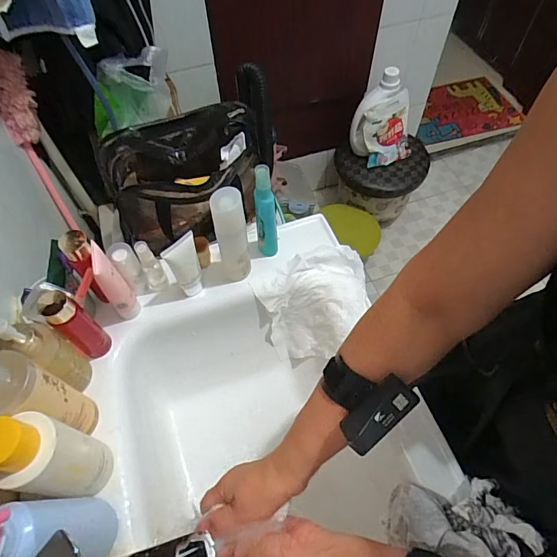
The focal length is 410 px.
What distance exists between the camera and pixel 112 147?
2.357 ft

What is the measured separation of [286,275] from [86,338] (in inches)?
11.74

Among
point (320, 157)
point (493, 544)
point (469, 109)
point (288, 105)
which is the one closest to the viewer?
point (493, 544)

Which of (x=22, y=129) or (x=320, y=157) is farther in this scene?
(x=320, y=157)

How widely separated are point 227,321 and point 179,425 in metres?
0.18

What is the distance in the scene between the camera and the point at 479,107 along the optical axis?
6.006 feet

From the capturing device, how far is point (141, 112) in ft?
3.14

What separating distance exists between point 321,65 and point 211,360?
95.8cm

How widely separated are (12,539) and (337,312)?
445mm

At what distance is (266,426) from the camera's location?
27.13 inches

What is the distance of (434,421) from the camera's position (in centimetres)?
51.1

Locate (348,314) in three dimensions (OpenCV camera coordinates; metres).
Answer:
(0.105, 0.054, 0.608)

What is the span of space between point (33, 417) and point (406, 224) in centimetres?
145.9

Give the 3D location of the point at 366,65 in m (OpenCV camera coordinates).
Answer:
(0.282, -0.684, 1.307)

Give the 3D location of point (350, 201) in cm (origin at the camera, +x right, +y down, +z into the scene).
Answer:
(26.9, -28.8, 152.2)

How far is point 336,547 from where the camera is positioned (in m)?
0.37

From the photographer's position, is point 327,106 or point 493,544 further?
point 327,106

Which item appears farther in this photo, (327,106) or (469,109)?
(469,109)

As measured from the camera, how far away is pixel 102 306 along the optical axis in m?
0.61

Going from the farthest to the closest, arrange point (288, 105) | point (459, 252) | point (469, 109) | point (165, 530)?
point (469, 109) → point (288, 105) → point (165, 530) → point (459, 252)

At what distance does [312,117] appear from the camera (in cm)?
138.3

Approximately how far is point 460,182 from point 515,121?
441 mm

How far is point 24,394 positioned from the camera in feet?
1.32
